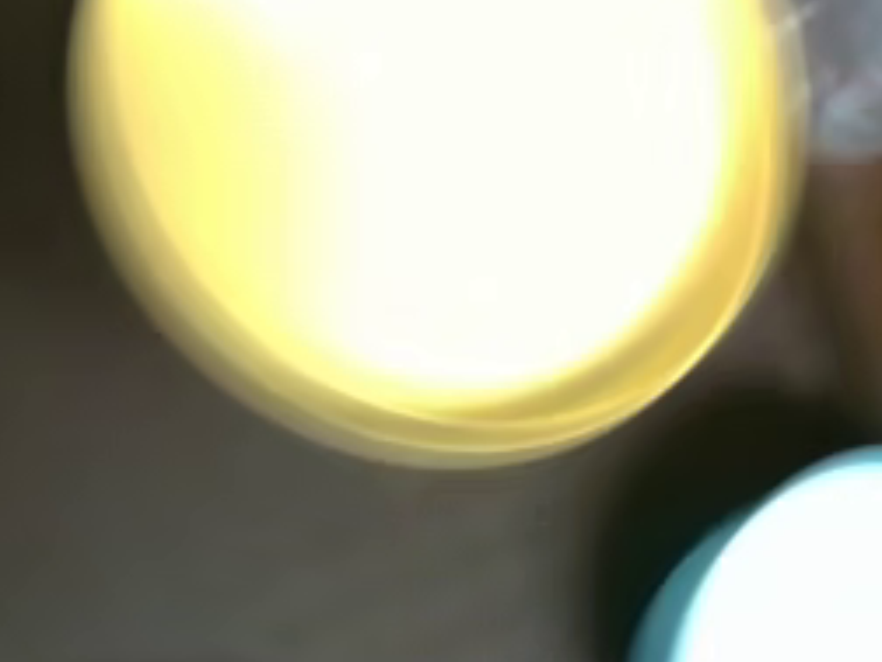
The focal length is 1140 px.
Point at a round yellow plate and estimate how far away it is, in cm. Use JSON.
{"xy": [442, 75], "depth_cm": 30.6}
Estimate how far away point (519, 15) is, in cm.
31.3
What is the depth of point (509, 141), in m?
0.310
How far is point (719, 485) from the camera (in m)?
0.318
